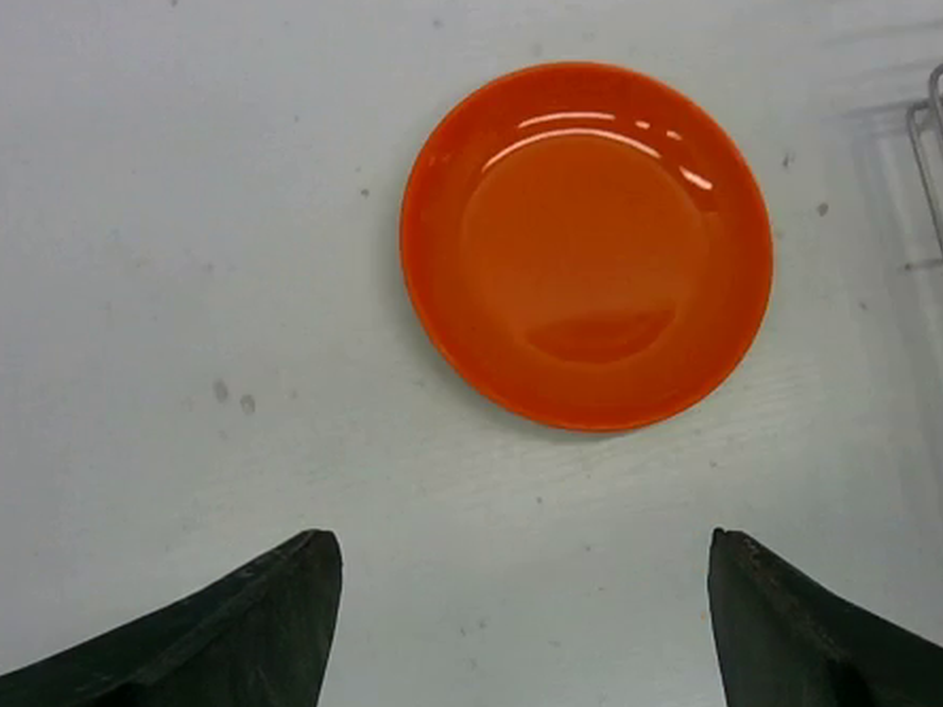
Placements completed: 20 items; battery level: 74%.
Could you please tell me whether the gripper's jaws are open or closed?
They are open.
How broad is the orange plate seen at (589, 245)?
152 mm.
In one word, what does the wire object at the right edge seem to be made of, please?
Metal
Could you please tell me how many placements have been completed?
So far, 20 items have been placed.
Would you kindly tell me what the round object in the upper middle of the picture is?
It is a shiny orange plate.
